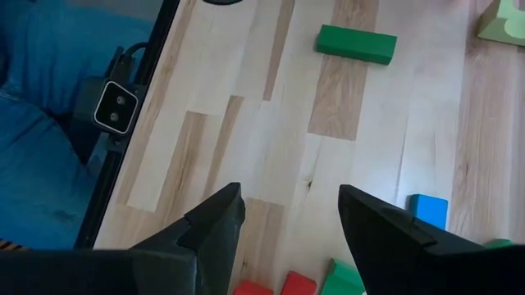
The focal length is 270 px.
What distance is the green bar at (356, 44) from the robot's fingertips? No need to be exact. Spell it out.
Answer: Two hundred eight millimetres.
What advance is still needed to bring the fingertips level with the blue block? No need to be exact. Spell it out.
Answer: Eighty-nine millimetres.
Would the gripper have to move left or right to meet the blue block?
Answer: Right.
